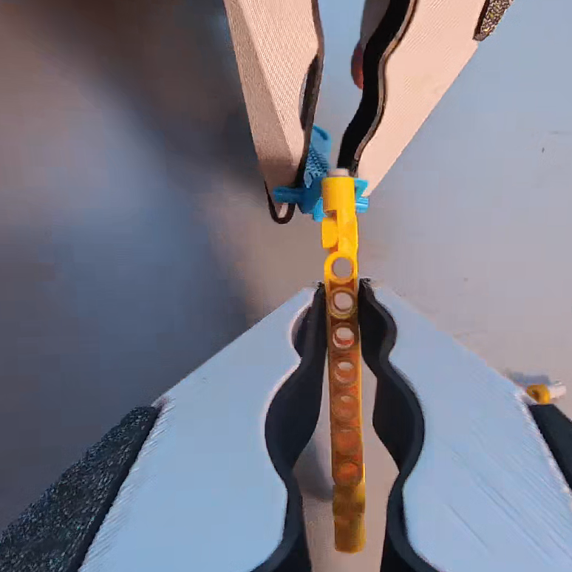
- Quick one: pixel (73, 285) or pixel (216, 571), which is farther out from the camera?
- Pixel (73, 285).
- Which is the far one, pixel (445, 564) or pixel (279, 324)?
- Pixel (279, 324).
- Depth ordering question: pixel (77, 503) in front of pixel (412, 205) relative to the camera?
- Yep.
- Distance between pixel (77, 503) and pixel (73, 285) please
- 13.3 cm.
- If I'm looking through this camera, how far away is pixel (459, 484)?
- 7.6 cm.
